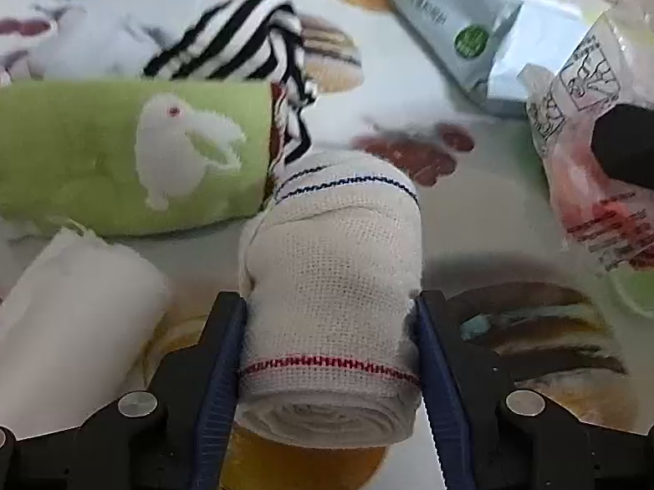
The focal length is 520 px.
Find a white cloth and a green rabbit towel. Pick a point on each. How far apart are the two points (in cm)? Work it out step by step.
White cloth: pixel (329, 262), depth ≈ 11.3 cm
Green rabbit towel: pixel (110, 156), depth ≈ 16.3 cm
Difference in the image plane ≈ 7.7 cm
Depth difference = 16.3 - 11.3 = 5.0 cm
Distance = sqrt(difference in the image plane^2 + depth difference^2) = sqrt(7.7^2 + 5.0^2) = 9.2 cm
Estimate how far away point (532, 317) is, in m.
0.194
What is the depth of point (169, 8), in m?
0.313
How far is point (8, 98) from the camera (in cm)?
15.0
